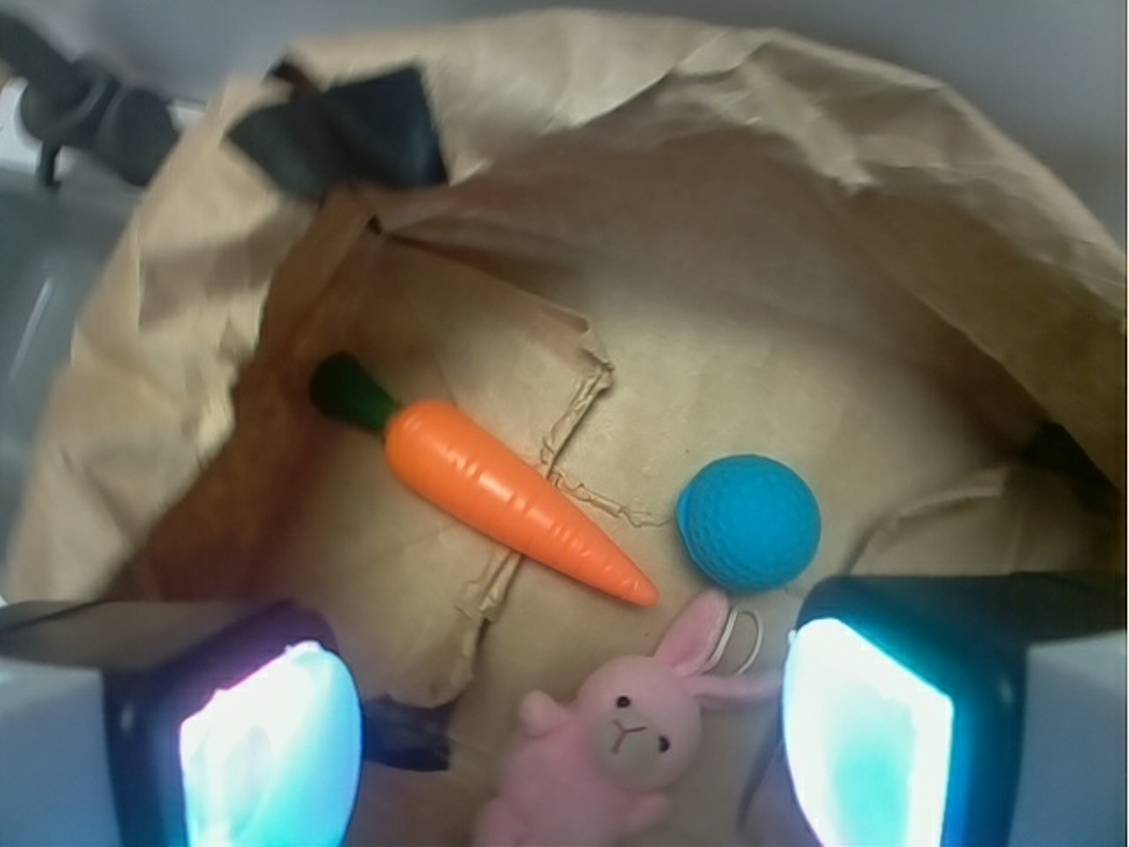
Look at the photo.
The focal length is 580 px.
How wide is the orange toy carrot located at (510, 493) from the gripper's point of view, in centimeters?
2.6 centimeters
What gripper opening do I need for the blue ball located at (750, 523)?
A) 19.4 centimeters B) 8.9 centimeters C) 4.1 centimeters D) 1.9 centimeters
C
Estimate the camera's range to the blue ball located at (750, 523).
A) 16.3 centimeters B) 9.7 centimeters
A
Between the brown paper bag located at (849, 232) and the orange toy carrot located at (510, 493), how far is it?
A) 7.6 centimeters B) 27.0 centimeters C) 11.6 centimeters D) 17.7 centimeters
C
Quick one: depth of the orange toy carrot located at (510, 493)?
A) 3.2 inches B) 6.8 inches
B
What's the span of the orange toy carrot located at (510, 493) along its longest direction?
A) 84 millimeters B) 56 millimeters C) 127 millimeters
C
